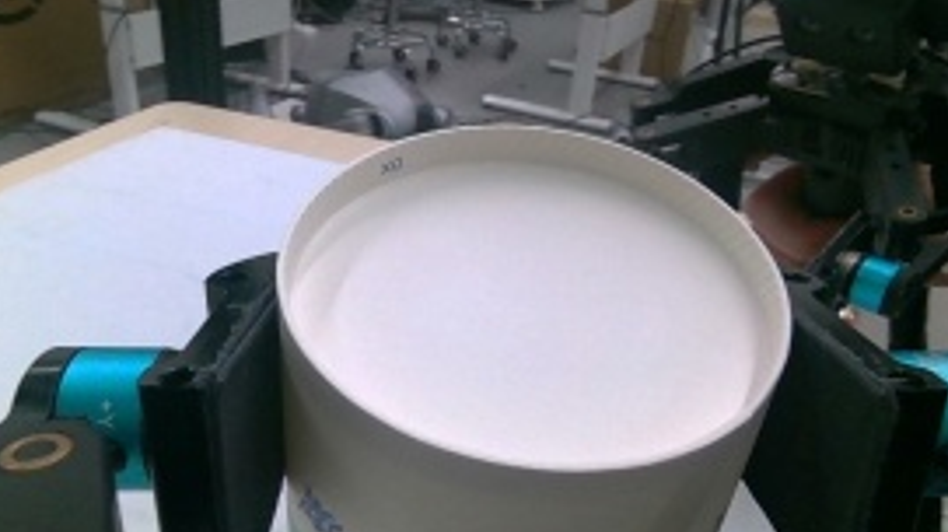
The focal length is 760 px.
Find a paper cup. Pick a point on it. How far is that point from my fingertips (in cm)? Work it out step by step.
Where the fingertips would meet: pixel (502, 350), depth ≈ 11.4 cm
Paper cup: pixel (533, 292), depth ≈ 9.1 cm
Ahead = object depth - fingertip depth = 9.1 - 11.4 = -2.3 cm
Right of the fingertips ≈ 0.2 cm
Down from the fingertips ≈ -0.8 cm
Total distance = sqrt(ahead^2 + right^2 + down^2) = sqrt((-2.3)^2 + 0.2^2 + (-0.8)^2) = 2.4 cm
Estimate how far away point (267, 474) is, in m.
0.090
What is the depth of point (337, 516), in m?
0.086
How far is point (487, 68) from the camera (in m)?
3.357
